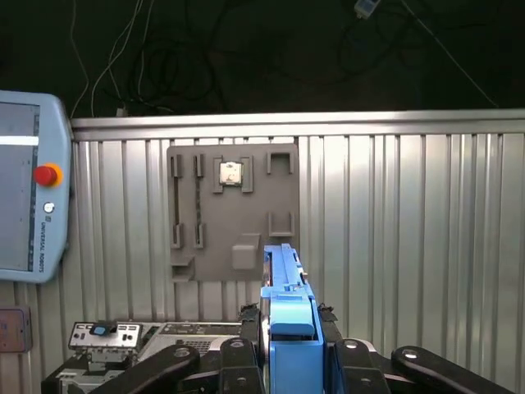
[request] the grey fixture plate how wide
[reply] 8.1 inches
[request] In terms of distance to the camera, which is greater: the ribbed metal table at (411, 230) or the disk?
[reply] The ribbed metal table
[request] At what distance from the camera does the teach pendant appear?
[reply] 19.6 inches
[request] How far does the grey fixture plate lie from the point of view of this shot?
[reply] 20.3 inches
